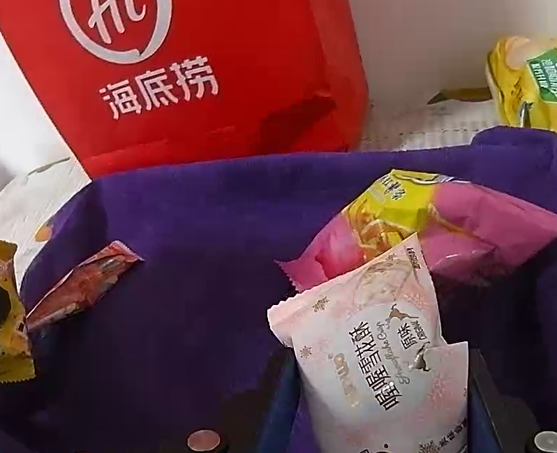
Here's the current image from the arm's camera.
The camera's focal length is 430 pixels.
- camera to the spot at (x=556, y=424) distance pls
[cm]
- About 11.7 centimetres.
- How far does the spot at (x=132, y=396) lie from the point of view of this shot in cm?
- About 20.5 centimetres.
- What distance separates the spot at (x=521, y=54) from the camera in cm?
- About 23.0 centimetres.
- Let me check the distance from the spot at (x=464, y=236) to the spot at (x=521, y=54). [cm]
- About 17.0 centimetres.
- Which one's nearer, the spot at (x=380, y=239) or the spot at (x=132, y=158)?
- The spot at (x=380, y=239).
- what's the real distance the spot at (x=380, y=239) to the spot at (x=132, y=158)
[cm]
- About 22.4 centimetres.
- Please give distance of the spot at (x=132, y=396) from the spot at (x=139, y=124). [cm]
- About 17.8 centimetres.
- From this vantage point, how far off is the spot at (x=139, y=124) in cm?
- About 28.6 centimetres.
